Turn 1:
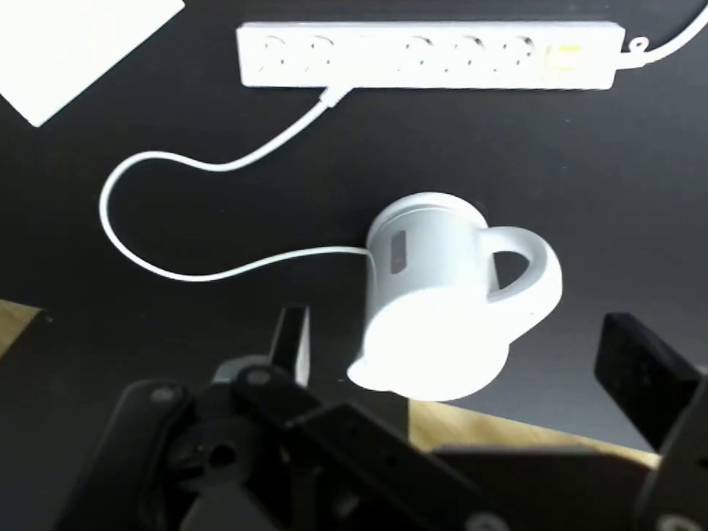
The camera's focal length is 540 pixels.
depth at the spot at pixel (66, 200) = 0.61 metres
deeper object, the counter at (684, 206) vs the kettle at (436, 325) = the counter
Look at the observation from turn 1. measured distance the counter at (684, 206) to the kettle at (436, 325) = 0.32 metres
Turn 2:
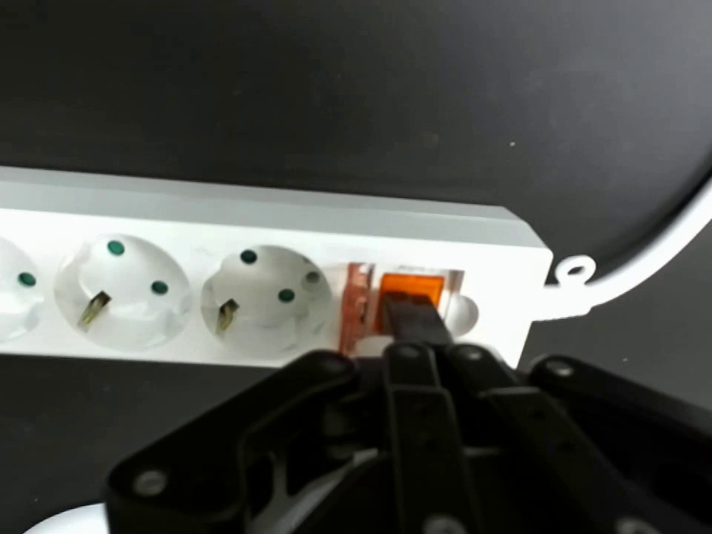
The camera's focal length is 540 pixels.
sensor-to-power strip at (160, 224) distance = 0.15 metres
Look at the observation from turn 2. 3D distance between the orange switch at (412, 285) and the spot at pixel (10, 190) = 0.12 metres
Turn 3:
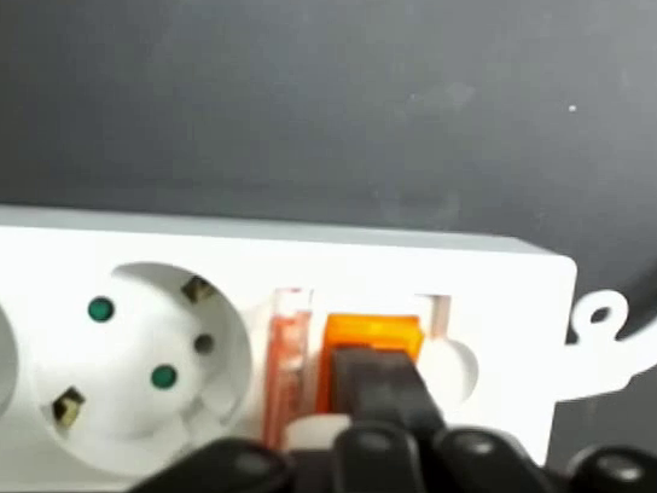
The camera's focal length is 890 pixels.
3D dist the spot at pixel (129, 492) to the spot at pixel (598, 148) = 0.15 metres
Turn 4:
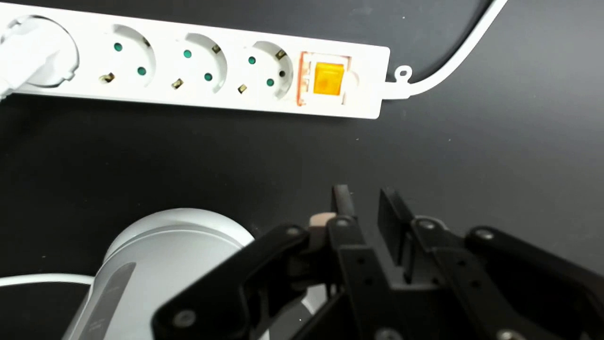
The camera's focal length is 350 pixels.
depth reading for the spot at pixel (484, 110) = 0.30 metres
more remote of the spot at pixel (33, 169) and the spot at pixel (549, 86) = the spot at pixel (549, 86)
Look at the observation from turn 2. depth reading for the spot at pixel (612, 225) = 0.21 metres
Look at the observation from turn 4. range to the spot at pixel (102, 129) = 0.25 metres
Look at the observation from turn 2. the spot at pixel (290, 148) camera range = 0.18 metres
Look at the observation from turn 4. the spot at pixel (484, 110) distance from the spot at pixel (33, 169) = 0.36 metres
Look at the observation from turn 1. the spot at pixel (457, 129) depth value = 0.53 metres
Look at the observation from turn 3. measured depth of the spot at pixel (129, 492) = 0.11 metres
